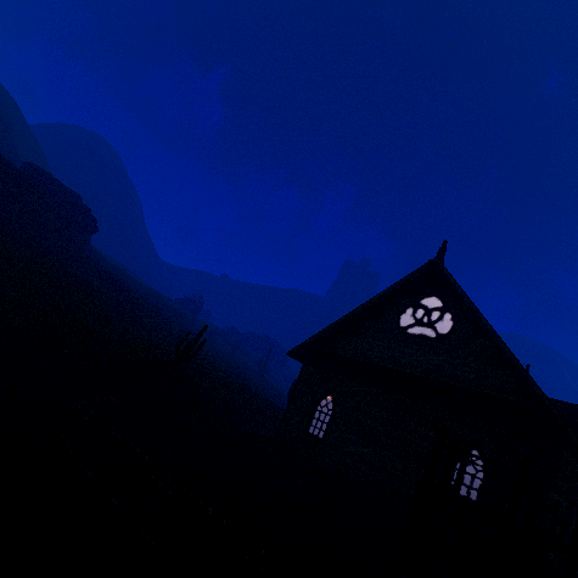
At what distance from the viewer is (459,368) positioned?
14.4 meters

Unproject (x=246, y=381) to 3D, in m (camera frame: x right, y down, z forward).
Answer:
(-4.39, 9.80, 39.33)

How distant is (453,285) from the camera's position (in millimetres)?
15147

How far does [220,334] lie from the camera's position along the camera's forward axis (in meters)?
74.5

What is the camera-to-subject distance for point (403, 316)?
18238mm

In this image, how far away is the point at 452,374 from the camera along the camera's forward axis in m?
14.4

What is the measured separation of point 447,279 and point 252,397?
1658cm

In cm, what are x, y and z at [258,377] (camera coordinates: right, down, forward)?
(-447, 1342, 5618)

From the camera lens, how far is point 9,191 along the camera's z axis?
3132 centimetres

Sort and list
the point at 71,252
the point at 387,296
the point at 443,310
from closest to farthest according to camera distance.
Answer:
the point at 443,310
the point at 387,296
the point at 71,252

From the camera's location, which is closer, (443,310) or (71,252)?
(443,310)

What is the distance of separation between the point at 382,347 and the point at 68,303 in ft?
51.3

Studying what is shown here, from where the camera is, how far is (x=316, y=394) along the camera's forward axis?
17.4 m

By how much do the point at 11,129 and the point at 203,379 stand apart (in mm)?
55260

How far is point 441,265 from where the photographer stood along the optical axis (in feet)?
51.7

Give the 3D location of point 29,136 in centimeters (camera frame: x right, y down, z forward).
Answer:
(-4399, -2542, 6438)

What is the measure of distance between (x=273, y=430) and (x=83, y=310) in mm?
13778

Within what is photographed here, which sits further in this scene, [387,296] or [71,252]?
[71,252]

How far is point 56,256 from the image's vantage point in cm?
3171

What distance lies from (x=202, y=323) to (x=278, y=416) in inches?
1789

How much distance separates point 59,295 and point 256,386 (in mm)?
28777

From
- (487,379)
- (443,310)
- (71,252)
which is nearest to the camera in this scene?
(487,379)

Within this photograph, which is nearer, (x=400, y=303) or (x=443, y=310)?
(x=443, y=310)
